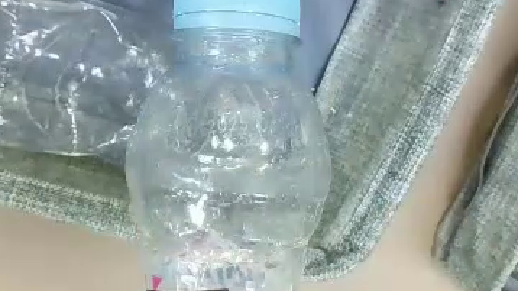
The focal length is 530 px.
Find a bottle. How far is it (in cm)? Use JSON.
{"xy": [227, 159], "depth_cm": 10.4}
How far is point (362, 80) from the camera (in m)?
0.278
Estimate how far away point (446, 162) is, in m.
0.313
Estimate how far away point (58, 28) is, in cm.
26.0
